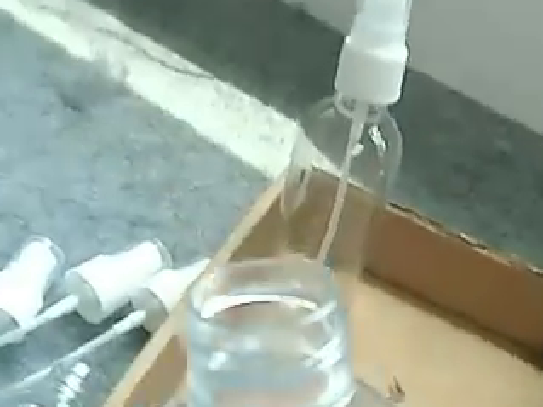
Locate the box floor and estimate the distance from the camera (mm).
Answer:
(467, 366), 325 mm

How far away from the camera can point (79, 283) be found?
30.5cm

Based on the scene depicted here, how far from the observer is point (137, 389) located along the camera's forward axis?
0.246m

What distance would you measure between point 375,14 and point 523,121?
0.251 meters

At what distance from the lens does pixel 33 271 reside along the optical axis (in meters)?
0.305

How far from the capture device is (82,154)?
0.383 m

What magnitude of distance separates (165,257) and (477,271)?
0.135 metres

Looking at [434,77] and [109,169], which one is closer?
[109,169]

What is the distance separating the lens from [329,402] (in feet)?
0.321

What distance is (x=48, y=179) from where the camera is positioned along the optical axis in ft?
1.205

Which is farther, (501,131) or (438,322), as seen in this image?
(501,131)

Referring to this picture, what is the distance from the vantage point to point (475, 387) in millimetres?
317

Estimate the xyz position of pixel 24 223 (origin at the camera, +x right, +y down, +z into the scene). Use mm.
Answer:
(-108, 9, 344)

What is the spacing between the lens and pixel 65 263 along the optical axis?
33.2 centimetres

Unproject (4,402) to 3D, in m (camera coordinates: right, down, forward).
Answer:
(-0.097, 0.073, 0.280)

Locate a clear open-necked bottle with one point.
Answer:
(259, 384)

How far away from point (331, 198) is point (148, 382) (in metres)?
0.095

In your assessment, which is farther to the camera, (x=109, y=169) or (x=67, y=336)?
(x=109, y=169)

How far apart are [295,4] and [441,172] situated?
16.8 centimetres
